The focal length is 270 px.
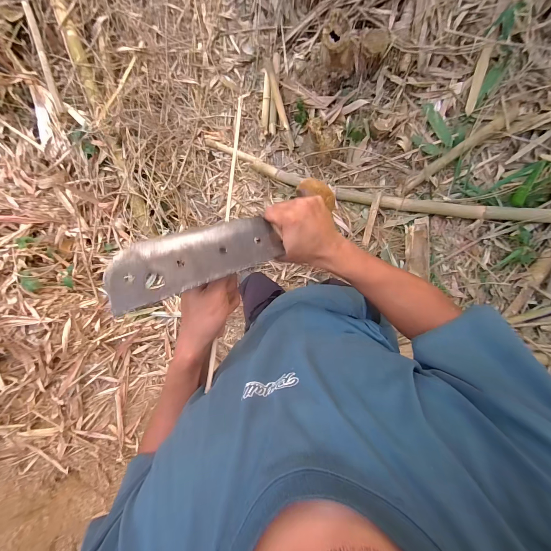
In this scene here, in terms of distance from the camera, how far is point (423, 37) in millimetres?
1215

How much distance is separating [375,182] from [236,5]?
1307 mm

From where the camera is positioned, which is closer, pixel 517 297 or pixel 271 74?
pixel 517 297

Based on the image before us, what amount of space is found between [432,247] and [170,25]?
198.6 centimetres

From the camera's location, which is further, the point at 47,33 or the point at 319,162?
the point at 47,33

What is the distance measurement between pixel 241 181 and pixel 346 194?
61.1cm

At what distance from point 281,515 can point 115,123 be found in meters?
1.77

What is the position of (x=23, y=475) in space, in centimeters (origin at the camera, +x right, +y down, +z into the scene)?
(-97.8, 77.7, 103.4)

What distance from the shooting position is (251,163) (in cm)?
151.6

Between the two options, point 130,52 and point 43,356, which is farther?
point 130,52

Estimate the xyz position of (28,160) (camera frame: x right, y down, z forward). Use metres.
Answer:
(-1.338, -0.624, 1.444)

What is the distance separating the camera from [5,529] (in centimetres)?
100.6

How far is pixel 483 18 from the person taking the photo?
1.12 metres

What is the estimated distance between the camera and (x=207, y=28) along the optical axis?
62.20 inches

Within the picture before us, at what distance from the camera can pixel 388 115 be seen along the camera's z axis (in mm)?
1273

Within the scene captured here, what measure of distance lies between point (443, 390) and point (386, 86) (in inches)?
59.44

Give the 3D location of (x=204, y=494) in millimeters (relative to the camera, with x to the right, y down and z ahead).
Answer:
(-52, 161, 196)

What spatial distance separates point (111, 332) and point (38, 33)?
1785mm

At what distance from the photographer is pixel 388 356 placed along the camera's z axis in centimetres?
30.0

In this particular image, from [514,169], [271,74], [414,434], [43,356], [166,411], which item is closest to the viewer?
[414,434]

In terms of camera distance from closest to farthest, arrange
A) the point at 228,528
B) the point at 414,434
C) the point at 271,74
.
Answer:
the point at 228,528 → the point at 414,434 → the point at 271,74

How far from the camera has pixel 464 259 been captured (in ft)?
4.28

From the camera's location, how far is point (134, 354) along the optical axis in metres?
1.25
